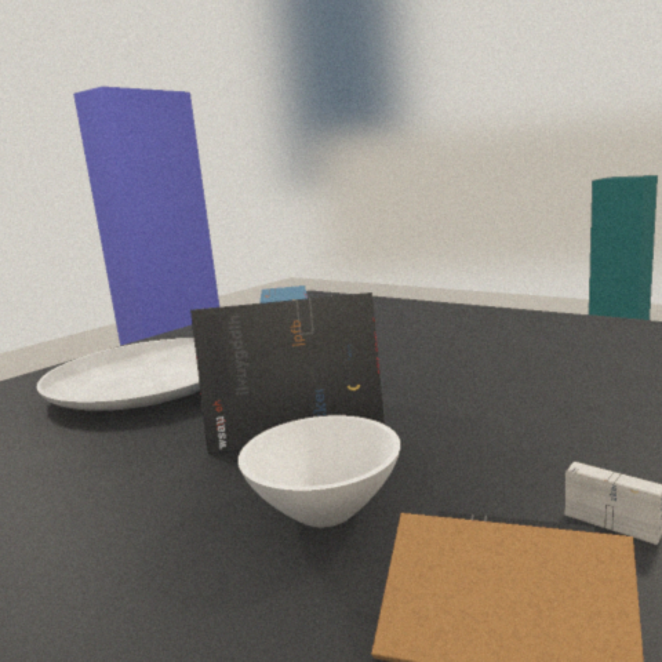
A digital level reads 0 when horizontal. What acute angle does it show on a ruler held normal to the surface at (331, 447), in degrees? approximately 35°
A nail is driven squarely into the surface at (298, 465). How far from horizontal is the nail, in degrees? approximately 39°
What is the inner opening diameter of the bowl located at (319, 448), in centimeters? approximately 11.1 centimetres
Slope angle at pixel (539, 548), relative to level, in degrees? approximately 27°
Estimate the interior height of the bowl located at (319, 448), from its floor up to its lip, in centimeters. approximately 4.4 centimetres
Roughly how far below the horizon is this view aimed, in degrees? approximately 15°
